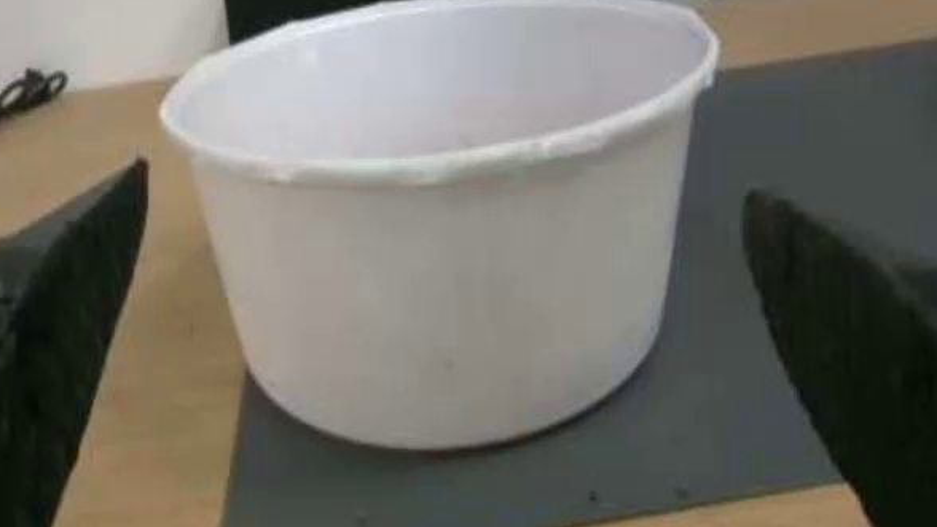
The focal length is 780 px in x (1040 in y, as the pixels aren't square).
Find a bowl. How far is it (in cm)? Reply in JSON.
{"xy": [448, 210], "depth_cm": 23.3}
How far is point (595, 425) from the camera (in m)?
0.279
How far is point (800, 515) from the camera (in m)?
0.237
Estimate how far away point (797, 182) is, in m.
0.428
